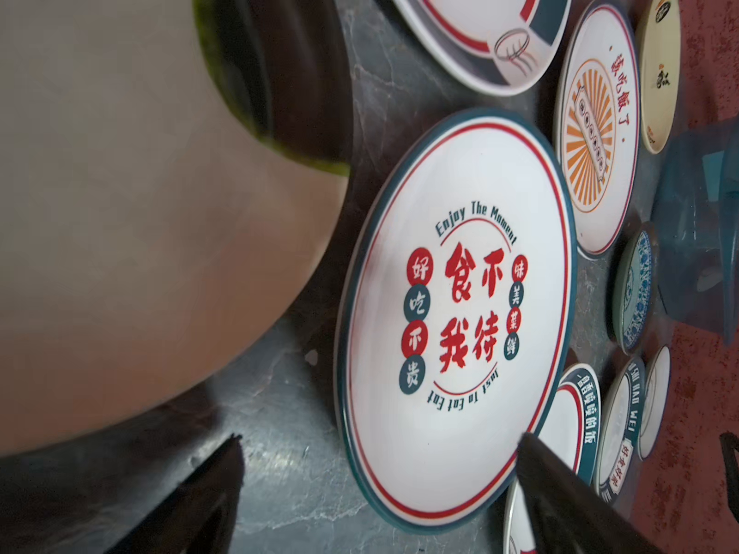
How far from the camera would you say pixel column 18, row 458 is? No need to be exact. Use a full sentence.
The camera sees pixel column 18, row 458 at a depth of 80 millimeters.

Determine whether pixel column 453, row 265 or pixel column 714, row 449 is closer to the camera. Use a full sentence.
Of pixel column 453, row 265 and pixel column 714, row 449, nearest the camera position is pixel column 453, row 265.

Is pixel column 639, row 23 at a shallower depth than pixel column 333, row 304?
Nope.

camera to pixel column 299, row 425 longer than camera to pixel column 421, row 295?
Nope.

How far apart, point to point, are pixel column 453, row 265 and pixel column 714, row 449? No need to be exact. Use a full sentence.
Pixel column 453, row 265 and pixel column 714, row 449 sit about 810 millimeters from each other.

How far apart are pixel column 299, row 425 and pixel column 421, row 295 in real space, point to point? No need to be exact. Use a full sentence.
Between pixel column 299, row 425 and pixel column 421, row 295, the distance is 76 millimeters.

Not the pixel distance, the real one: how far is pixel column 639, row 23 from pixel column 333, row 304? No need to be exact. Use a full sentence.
The direct distance between pixel column 639, row 23 and pixel column 333, row 304 works out to 397 millimeters.

